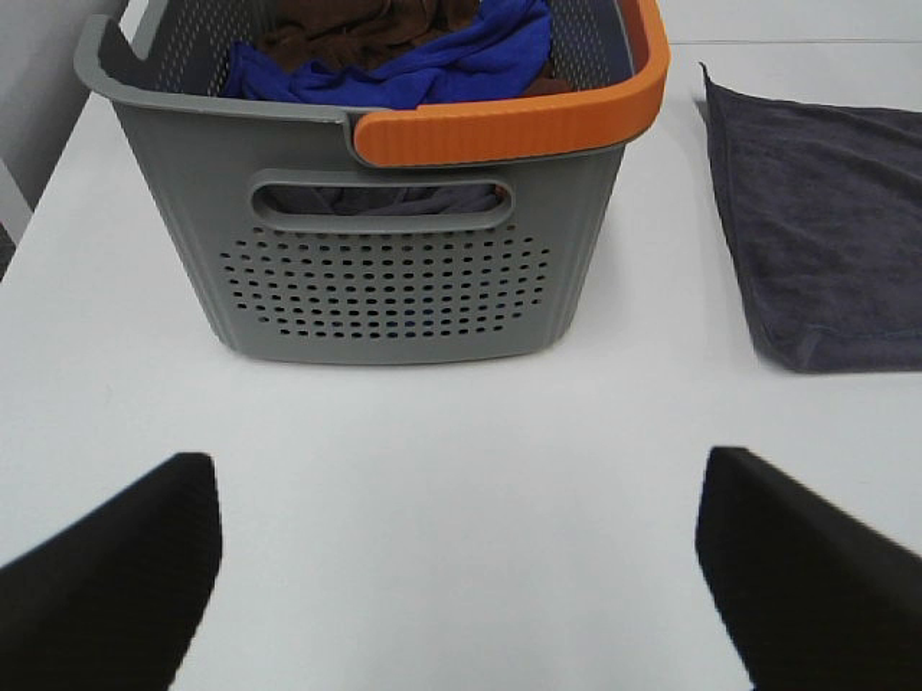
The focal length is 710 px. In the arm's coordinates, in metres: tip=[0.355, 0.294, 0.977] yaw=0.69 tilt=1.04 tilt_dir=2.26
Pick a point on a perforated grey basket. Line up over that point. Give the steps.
Perforated grey basket: at (388, 274)
Where the gripper would land: below the picture
Error right in the picture: about -0.033 m
Error up in the picture: about 0.196 m
Picture right, in the arm's axes = (cos(yaw), sin(yaw)) = (cos(0.69), sin(0.69)) = (0.771, 0.637)
Picture up, in the arm's axes = (-sin(yaw), cos(yaw)) = (-0.637, 0.771)
Move = error right * picture right + error up * picture up = -0.033 * (0.771, 0.637) + 0.196 * (-0.637, 0.771) = (-0.150, 0.130) m
New position = tip + move = (0.355, 0.294) + (-0.150, 0.130) = (0.205, 0.424) m
Distance to move = sqrt((-0.150)^2 + 0.130^2) = 0.198 m
Lined up before the move (within 0.02 m)? 0.198 >= 0.02, so no
